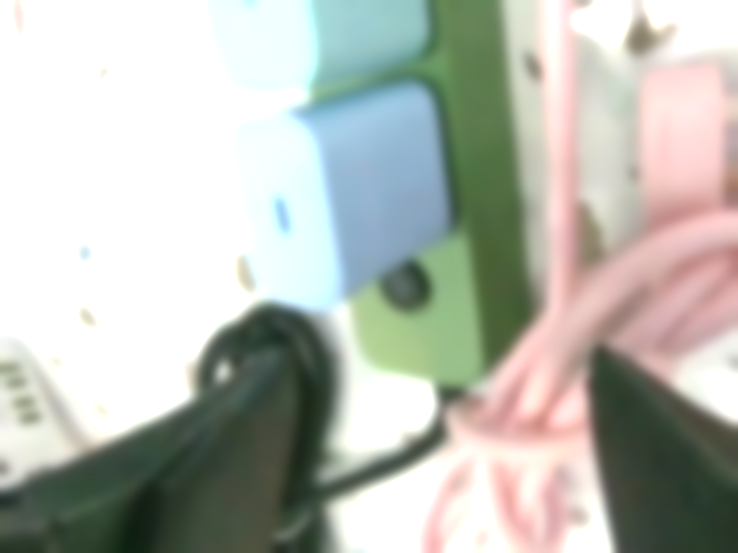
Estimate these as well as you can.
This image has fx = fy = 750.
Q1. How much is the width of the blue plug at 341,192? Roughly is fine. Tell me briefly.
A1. Somewhere near 2 inches.

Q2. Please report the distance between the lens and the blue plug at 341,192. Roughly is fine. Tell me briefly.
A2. 6 inches.

